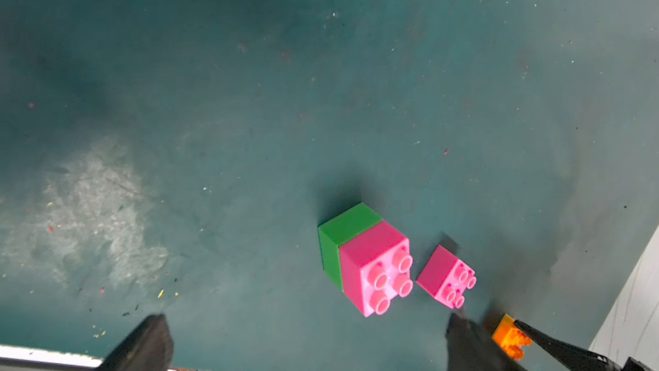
Q: Left or right: which way must the jaws travel to line up with the magenta square brick at 373,257?
A: right
Q: Estimate the distance between the fingertips and the green brick at 343,227. (in millimetres)
A: about 107 millimeters
Q: How far away does the magenta square brick at 373,257 sit from the point where this was shot in millimetres?
A: about 180 millimeters
